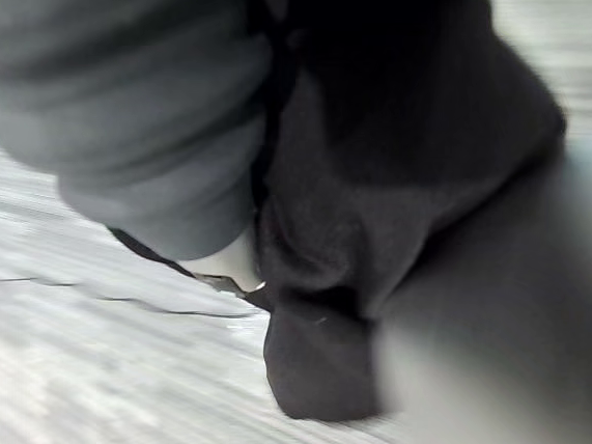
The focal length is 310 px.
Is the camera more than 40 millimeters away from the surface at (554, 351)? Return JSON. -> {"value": true}
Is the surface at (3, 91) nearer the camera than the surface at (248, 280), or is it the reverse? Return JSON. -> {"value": "surface at (3, 91)"}
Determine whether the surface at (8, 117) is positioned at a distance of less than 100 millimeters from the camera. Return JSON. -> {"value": true}
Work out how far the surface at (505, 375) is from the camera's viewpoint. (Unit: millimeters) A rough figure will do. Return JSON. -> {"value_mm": 66}
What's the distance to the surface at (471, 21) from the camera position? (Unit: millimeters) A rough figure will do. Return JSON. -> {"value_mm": 78}
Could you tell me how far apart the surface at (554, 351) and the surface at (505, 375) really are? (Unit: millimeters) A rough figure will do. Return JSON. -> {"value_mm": 26}
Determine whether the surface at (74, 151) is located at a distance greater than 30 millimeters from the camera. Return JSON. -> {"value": true}
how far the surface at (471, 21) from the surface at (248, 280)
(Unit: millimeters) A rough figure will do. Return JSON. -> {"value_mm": 97}
